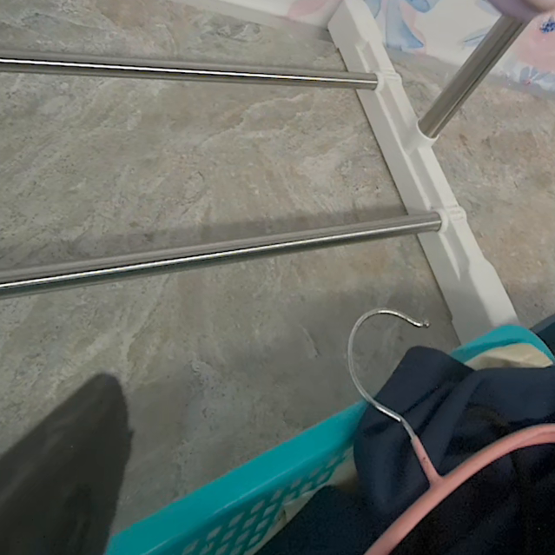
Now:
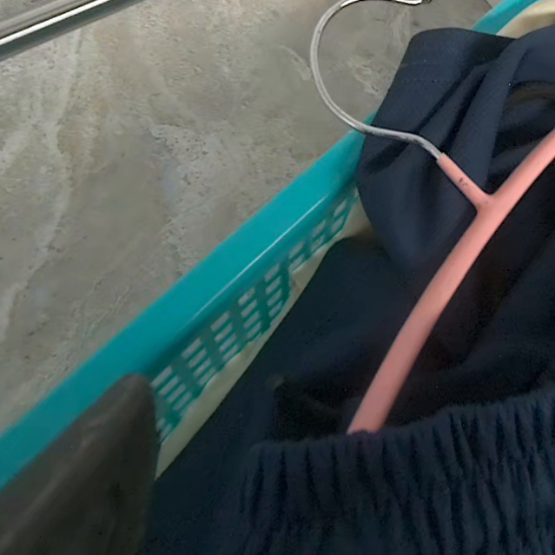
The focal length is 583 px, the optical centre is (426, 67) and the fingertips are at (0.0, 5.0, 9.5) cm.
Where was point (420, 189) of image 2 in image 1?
[396, 458]
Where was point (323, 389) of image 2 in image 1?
out of view
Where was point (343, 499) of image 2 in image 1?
out of view
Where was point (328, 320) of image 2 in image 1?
[307, 544]
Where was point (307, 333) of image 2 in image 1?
[291, 549]
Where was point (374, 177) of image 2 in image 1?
[368, 440]
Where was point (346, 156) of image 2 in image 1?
[352, 419]
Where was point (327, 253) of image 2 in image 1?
[313, 495]
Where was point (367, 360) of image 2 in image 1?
out of view
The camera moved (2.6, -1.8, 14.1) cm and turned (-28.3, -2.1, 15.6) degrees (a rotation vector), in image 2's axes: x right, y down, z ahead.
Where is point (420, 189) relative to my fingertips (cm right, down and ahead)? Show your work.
Match in image 1: (396, 458)
Lens distortion: small, but non-square pixels can throw off triangulation
Depth by eye ≈ 18.9 cm
Right of the camera ≈ -0.2 cm
Down from the camera ≈ 3.7 cm
From the fingertips = (right, down, depth) - fingertips = (-0.2, 3.7, 18.9) - (0.0, 5.0, 9.5) = (-0.2, -1.3, 9.4) cm
Is that point where the fingertips would close? no
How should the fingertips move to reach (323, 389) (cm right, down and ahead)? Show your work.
Match in image 1: out of view, so can't triangulate
Depth by eye ≈ 16.6 cm
Right of the camera ≈ -2.9 cm
Down from the camera ≈ 8.6 cm
From the fingertips = (right, down, depth) - fingertips = (-2.9, 8.6, 16.6) - (0.0, 5.0, 9.5) = (-2.9, 3.6, 7.1) cm
Is that point where the fingertips would close? no
